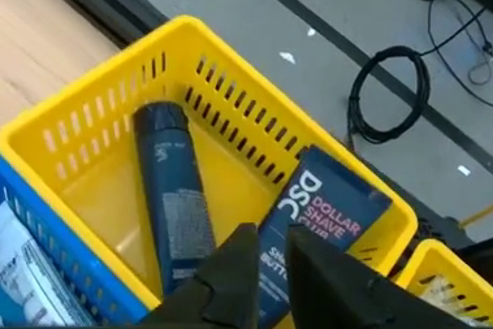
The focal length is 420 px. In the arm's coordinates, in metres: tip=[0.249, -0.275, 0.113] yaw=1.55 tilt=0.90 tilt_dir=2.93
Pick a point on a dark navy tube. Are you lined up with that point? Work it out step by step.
Dark navy tube: pixel (177, 207)
Spot straight below the gripper: (196, 315)
Gap right in the image ≈ -0.016 m
Gap up in the image ≈ 0.043 m
Image right, in the arm's axes = (cos(yaw), sin(yaw)) = (cos(1.55), sin(1.55)) = (0.021, 1.000)
Image up, in the arm's axes = (-sin(yaw), cos(yaw)) = (-1.000, 0.021)
Move = gap right * image right + gap up * image up = -0.016 * (0.021, 1.000) + 0.043 * (-1.000, 0.021) = (-0.043, -0.015) m
New position = tip + move = (0.249, -0.275) + (-0.043, -0.015) = (0.206, -0.290) m
Length of the move = sqrt((-0.043)^2 + (-0.015)^2) = 0.046 m
Lined up (within 0.02 m)? 0.046 >= 0.02, so no
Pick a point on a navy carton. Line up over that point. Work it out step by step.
Navy carton: pixel (341, 195)
Spot straight below the gripper: (196, 315)
Gap right in the image ≈ 0.055 m
Gap up in the image ≈ 0.046 m
Image right, in the arm's axes = (cos(yaw), sin(yaw)) = (cos(1.55), sin(1.55)) = (0.021, 1.000)
Image up, in the arm's axes = (-sin(yaw), cos(yaw)) = (-1.000, 0.021)
Move = gap right * image right + gap up * image up = 0.055 * (0.021, 1.000) + 0.046 * (-1.000, 0.021) = (-0.045, 0.056) m
New position = tip + move = (0.249, -0.275) + (-0.045, 0.056) = (0.204, -0.219) m
Length of the move = sqrt((-0.045)^2 + 0.056^2) = 0.072 m
Lined up to begin with (within 0.02 m)? 0.072 >= 0.02, so no
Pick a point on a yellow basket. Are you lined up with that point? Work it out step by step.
Yellow basket: pixel (91, 107)
Spot straight below the gripper: (196, 315)
Gap right in the image ≈ -0.060 m
Gap up in the image ≈ 0.079 m
Image right, in the arm's axes = (cos(yaw), sin(yaw)) = (cos(1.55), sin(1.55)) = (0.021, 1.000)
Image up, in the arm's axes = (-sin(yaw), cos(yaw)) = (-1.000, 0.021)
Move = gap right * image right + gap up * image up = -0.060 * (0.021, 1.000) + 0.079 * (-1.000, 0.021) = (-0.080, -0.058) m
New position = tip + move = (0.249, -0.275) + (-0.080, -0.058) = (0.169, -0.333) m
Length of the move = sqrt((-0.080)^2 + (-0.058)^2) = 0.099 m
Lined up (within 0.02 m)? 0.099 >= 0.02, so no
